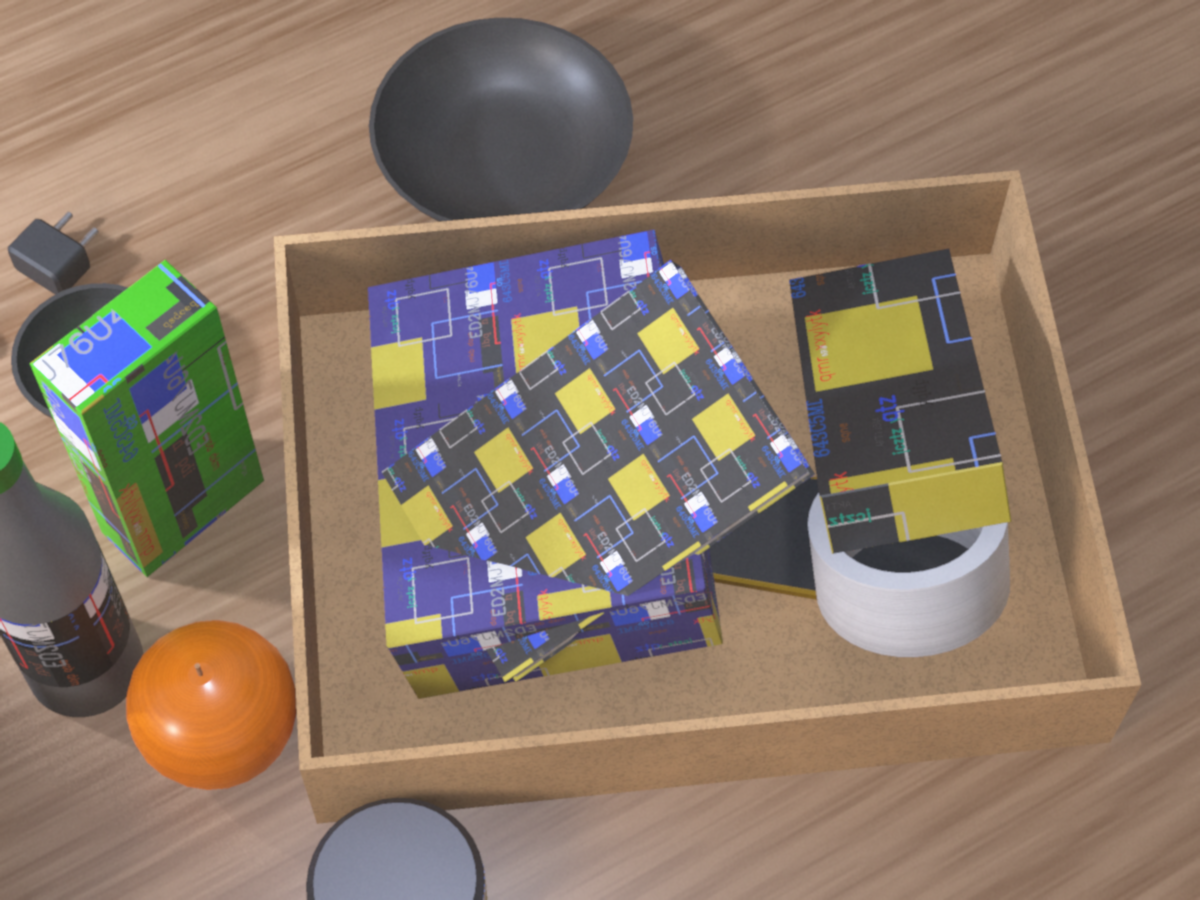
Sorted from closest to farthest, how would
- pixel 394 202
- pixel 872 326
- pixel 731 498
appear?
1. pixel 731 498
2. pixel 872 326
3. pixel 394 202

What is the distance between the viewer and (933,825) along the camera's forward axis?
44.84 inches

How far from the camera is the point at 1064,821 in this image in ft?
3.740

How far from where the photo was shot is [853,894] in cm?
112.2

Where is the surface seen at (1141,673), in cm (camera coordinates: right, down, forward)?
(27.7, 11.5, 117.8)

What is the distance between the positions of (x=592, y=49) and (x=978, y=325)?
0.273m

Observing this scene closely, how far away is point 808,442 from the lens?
1.238 metres

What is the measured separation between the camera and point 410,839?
1.099 m

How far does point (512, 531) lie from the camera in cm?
111.0

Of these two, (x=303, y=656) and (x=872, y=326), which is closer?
(x=303, y=656)

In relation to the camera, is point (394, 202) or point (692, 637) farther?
point (394, 202)

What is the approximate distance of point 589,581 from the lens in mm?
1095

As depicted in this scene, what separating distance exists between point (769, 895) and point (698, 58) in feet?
1.681

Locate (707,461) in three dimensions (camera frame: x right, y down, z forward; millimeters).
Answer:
(51, 5, 1080)

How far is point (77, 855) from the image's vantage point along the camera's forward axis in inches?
44.53

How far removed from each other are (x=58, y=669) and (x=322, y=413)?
0.216 meters

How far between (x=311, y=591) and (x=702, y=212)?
28.9cm
